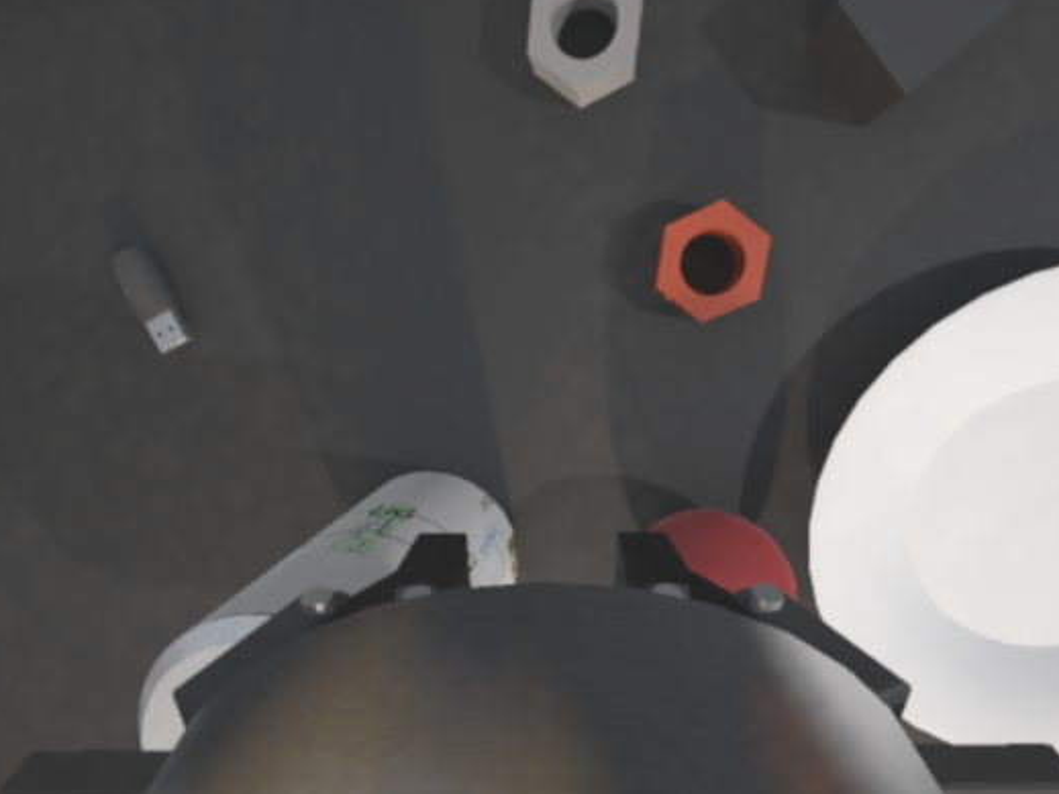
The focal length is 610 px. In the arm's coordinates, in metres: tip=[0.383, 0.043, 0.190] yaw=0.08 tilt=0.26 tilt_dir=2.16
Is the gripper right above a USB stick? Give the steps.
USB stick: at (149, 296)
Where the gripper would land: (580, 448)
Offset right in the picture: about -0.158 m
Offset up in the picture: about 0.055 m
Picture right, in the arm's axes = (cos(yaw), sin(yaw)) = (cos(0.08), sin(0.08)) = (0.997, 0.080)
Picture up, in the arm's axes = (-sin(yaw), cos(yaw)) = (-0.080, 0.997)
Move = offset right * picture right + offset up * picture up = -0.158 * (0.997, 0.080) + 0.055 * (-0.080, 0.997) = (-0.162, 0.042) m
New position = tip + move = (0.383, 0.043) + (-0.162, 0.042) = (0.221, 0.085) m
Length of the move = sqrt((-0.162)^2 + 0.042^2) = 0.167 m
Lined up (within 0.02 m)? 0.167 >= 0.02, so no
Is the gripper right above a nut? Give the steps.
Nut: at (741, 245)
Where the gripper would land: (580, 448)
Offset right in the picture: about 0.051 m
Offset up in the picture: about 0.070 m
Picture right, in the arm's axes = (cos(yaw), sin(yaw)) = (cos(0.08), sin(0.08)) = (0.997, 0.080)
Picture up, in the arm's axes = (-sin(yaw), cos(yaw)) = (-0.080, 0.997)
Move = offset right * picture right + offset up * picture up = 0.051 * (0.997, 0.080) + 0.070 * (-0.080, 0.997) = (0.045, 0.074) m
New position = tip + move = (0.383, 0.043) + (0.045, 0.074) = (0.428, 0.117) m
Length of the move = sqrt(0.045^2 + 0.074^2) = 0.087 m
Lined up (within 0.02 m)? 0.087 >= 0.02, so no
